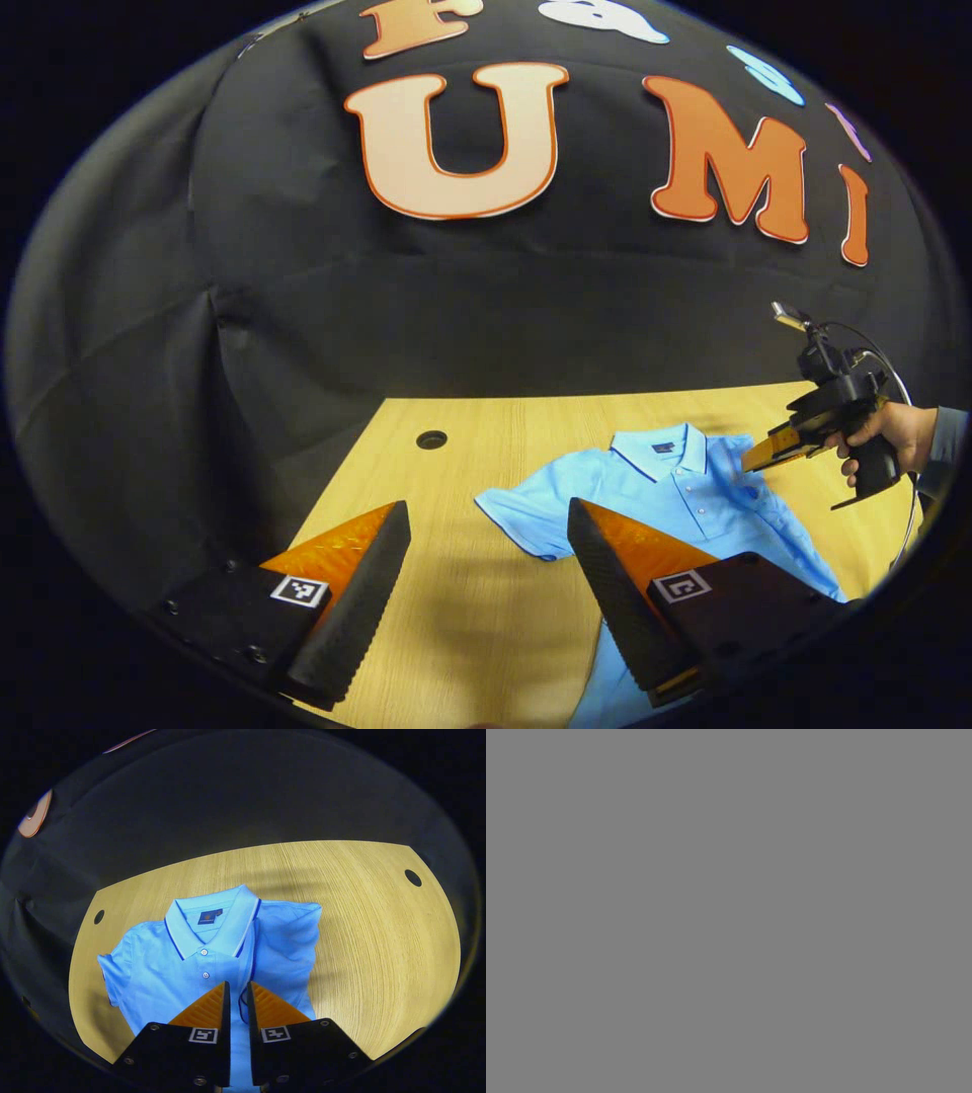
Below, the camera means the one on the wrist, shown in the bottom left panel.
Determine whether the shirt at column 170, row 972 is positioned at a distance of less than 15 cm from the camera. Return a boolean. false
